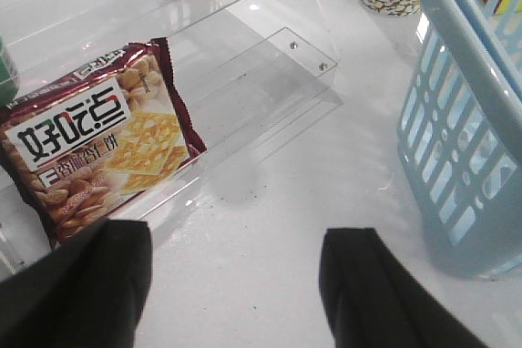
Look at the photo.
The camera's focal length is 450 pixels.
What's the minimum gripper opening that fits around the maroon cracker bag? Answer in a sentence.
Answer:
The width across the maroon cracker bag works out to 13.2 cm.
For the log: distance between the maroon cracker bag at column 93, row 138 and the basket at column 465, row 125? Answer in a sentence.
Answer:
The straight-line distance between the maroon cracker bag at column 93, row 138 and the basket at column 465, row 125 is 25.7 cm.
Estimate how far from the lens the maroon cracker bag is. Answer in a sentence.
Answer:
In camera coordinates, the maroon cracker bag has a depth of 32.3 cm.
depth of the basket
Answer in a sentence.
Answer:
The range from the camera to the basket is 29.8 cm.
